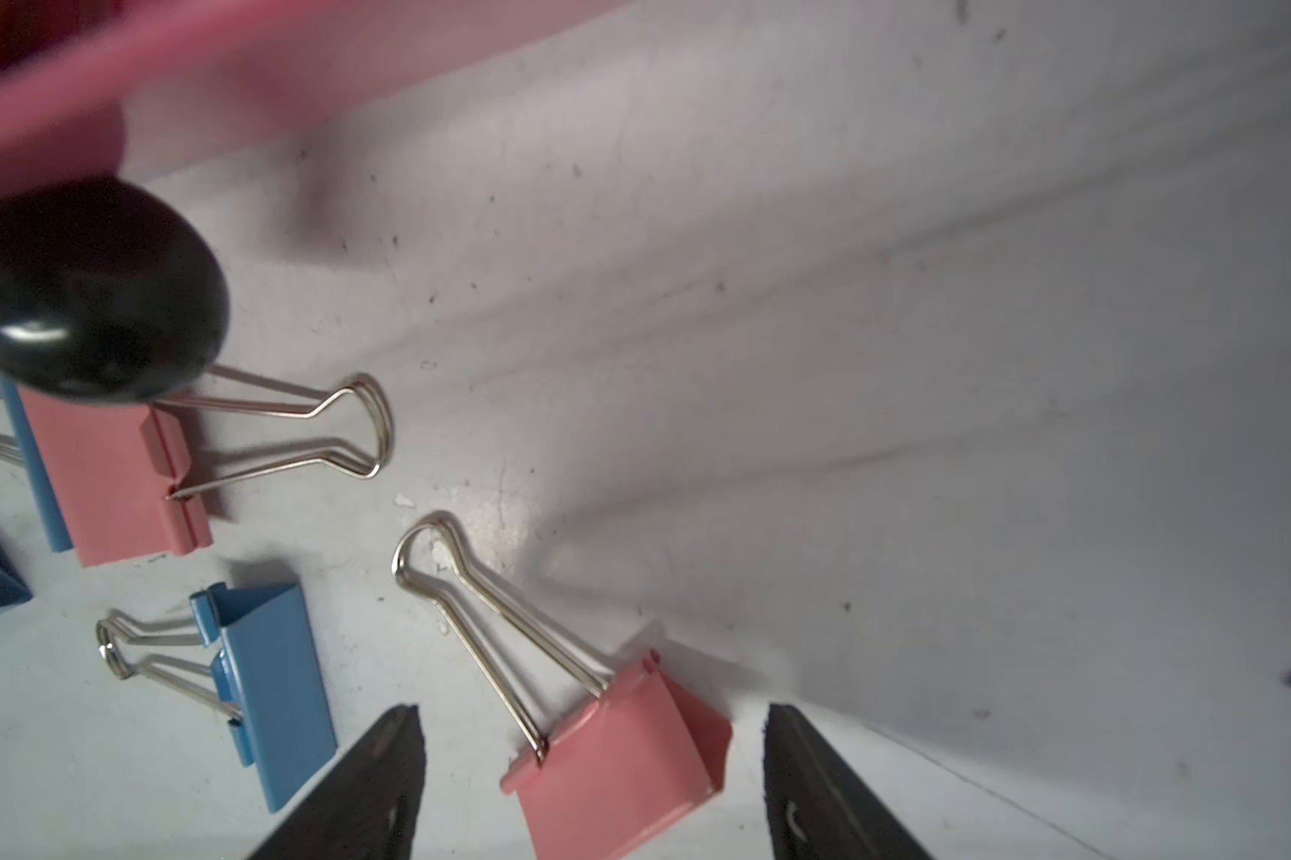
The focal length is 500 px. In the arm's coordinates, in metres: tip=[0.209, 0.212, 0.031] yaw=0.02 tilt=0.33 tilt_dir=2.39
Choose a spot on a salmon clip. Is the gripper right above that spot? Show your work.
Salmon clip: pixel (616, 766)
Spot straight below the gripper: (608, 701)
Error right in the picture ≈ 0.003 m
Error up in the picture ≈ -0.010 m
Picture right, in the arm's axes = (cos(yaw), sin(yaw)) = (cos(0.02), sin(0.02)) = (1.000, 0.020)
Picture up, in the arm's axes = (-sin(yaw), cos(yaw)) = (-0.020, 1.000)
Move = error right × picture right + error up × picture up = 0.003 × (1.000, 0.020) + (-0.010) × (-0.020, 1.000) = (0.003, -0.010) m
Goal = tip + move = (0.209, 0.212) + (0.003, -0.010) = (0.212, 0.202) m
Length of the move = √(0.003² + (-0.010)²) = 0.010 m
Lined up (within 0.02 m)? 0.010 < 0.02, so yes
